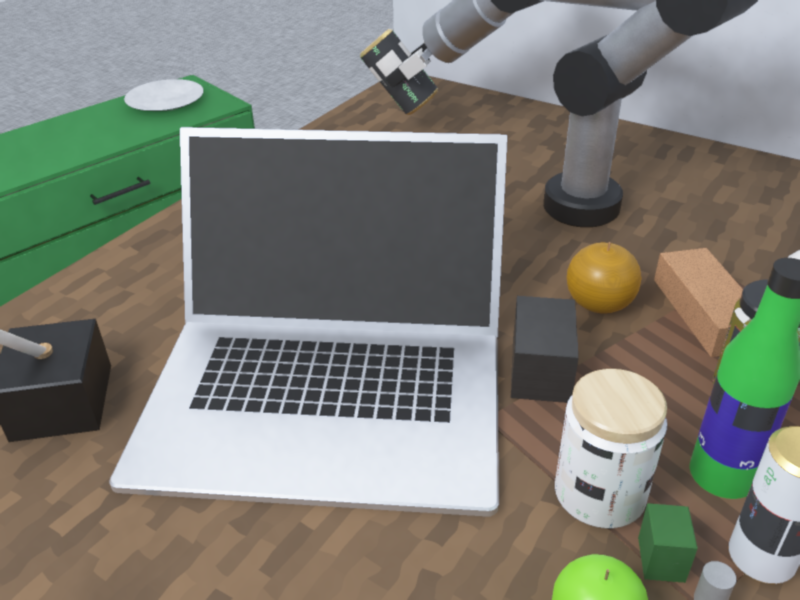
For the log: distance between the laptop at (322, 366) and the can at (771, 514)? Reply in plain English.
My estimate is 44.7 cm.
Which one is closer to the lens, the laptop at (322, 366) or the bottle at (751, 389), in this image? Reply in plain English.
The bottle, I think.
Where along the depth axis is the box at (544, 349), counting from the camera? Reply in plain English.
I'd estimate 77.3 cm.
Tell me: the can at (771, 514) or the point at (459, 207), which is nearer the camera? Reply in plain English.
The can at (771, 514) is closer.
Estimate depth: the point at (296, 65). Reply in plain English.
Estimated at 375.0 cm.
